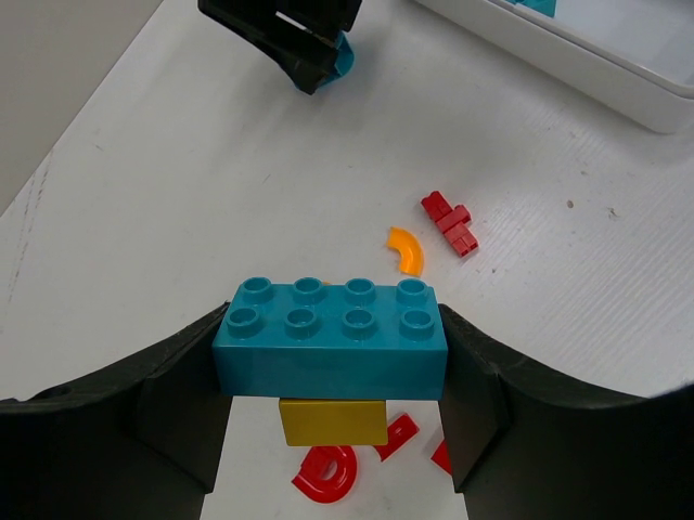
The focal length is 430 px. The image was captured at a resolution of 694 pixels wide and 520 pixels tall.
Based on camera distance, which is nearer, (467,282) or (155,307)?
(467,282)

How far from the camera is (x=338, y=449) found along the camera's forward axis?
31.3 cm

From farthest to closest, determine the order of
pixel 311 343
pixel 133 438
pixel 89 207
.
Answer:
pixel 89 207 → pixel 311 343 → pixel 133 438

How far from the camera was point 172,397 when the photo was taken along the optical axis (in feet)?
0.296

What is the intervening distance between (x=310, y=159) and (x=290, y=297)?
26.6cm

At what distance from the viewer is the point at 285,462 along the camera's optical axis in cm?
33.6

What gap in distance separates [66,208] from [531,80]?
0.489m

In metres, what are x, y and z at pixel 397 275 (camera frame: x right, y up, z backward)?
(0.037, -0.008, -0.332)

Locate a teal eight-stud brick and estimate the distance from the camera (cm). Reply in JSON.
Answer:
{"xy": [331, 336], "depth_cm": 11.7}

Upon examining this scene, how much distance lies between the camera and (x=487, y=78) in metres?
0.336

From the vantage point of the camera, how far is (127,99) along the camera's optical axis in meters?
0.472

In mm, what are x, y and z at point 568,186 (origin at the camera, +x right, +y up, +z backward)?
(156, 57, -302)

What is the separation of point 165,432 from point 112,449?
0.76 inches

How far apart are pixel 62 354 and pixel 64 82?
0.296m

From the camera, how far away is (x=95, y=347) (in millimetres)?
424

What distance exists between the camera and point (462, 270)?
0.316 m

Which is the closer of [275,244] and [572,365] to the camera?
[572,365]

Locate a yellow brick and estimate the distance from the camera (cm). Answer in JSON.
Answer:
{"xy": [333, 420], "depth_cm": 12.8}

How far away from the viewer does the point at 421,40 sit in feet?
1.186
